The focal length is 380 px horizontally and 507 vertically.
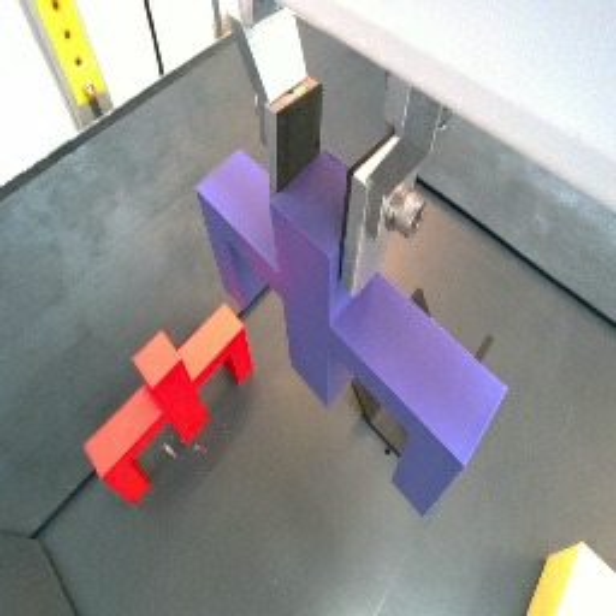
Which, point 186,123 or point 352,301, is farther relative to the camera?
point 186,123

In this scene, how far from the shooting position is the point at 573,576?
28.1 centimetres

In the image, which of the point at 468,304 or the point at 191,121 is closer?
the point at 191,121

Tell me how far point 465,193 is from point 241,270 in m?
0.383

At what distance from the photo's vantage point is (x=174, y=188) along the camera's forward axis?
0.407 meters

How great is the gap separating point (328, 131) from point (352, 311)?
35.8 centimetres

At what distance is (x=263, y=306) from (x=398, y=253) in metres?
0.182

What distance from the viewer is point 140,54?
462 mm

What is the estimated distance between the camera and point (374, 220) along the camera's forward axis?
126 millimetres

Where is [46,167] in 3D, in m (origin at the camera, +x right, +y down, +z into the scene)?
(-0.245, -0.104, 0.359)

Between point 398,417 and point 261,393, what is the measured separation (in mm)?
260

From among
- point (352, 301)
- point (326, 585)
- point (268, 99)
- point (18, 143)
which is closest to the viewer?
point (268, 99)

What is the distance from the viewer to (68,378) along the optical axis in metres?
0.359

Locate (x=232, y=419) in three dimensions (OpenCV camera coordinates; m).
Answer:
(-0.072, 0.087, 0.398)

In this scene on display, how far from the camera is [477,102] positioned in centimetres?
6.5

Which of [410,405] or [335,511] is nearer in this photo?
[410,405]

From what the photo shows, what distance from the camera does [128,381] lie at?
38.9 cm

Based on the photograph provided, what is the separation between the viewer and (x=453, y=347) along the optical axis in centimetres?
16.5

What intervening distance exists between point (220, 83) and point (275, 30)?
1.131 ft

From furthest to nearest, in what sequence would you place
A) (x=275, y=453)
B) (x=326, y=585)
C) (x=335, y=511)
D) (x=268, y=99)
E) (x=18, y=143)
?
(x=18, y=143) > (x=275, y=453) > (x=335, y=511) > (x=326, y=585) > (x=268, y=99)

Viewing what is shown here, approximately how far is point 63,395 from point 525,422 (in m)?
0.463

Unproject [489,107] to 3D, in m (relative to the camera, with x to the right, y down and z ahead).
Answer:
(0.032, -0.026, 0.064)

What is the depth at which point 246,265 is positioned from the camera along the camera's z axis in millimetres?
251
